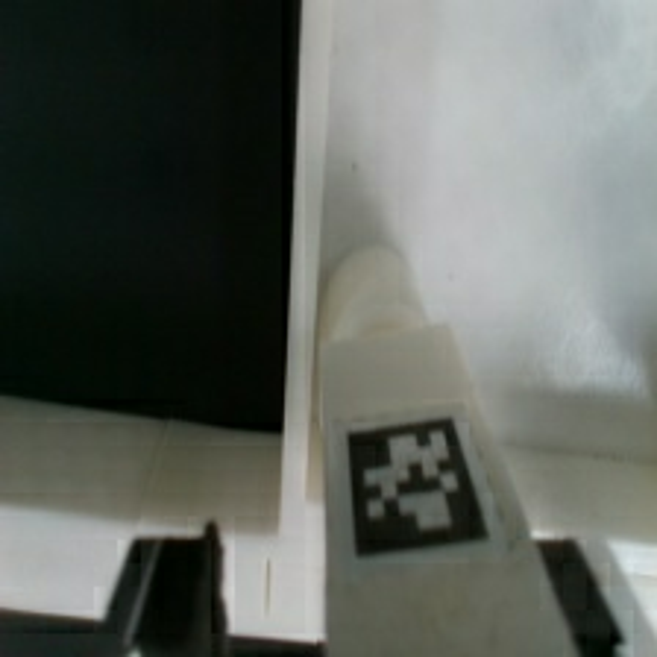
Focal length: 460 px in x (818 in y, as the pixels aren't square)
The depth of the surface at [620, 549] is 13.7 centimetres.
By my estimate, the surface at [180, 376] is 14.7 centimetres from the camera.
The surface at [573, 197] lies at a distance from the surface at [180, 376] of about 12.4 centimetres.
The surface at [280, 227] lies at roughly 13.7 centimetres from the camera.
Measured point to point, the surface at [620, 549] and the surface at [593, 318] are 4.0 centimetres apart.
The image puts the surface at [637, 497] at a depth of 15.1 centimetres.
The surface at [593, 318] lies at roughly 14.8 centimetres from the camera.
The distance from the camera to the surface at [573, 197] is 13.8 centimetres.
